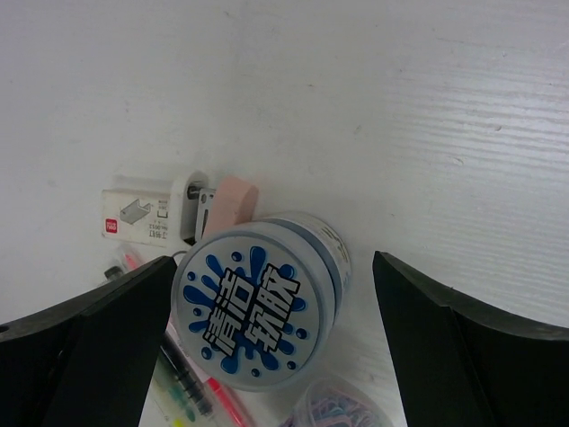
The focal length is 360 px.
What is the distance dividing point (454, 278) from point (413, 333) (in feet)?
0.28

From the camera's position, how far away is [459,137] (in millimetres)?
168

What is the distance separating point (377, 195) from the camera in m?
0.18

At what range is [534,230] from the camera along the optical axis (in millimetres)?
162

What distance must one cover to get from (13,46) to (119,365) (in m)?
0.26

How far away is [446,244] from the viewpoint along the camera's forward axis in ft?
0.57

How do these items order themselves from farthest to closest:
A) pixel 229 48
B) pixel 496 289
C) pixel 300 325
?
pixel 229 48 > pixel 496 289 > pixel 300 325

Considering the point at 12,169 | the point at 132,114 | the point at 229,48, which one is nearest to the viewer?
the point at 229,48

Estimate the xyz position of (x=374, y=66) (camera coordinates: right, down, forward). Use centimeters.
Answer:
(4.5, -7.4, 17.7)

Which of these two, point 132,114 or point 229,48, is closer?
point 229,48

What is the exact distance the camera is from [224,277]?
0.437 feet

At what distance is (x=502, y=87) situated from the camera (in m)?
0.16

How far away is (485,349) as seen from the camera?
6.6 centimetres

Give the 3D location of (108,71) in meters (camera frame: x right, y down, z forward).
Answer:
(-0.111, -0.089, 0.223)

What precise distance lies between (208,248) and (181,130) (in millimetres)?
104

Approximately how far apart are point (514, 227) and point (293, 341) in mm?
118

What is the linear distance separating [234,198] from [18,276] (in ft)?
0.65

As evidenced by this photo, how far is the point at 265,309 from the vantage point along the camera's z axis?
13.0 centimetres

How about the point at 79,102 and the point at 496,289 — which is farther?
the point at 79,102

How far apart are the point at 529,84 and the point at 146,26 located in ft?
0.68

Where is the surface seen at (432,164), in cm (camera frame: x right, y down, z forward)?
(7.2, -2.4, 17.3)

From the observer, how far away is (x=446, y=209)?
172 mm

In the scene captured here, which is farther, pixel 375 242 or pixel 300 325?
pixel 375 242
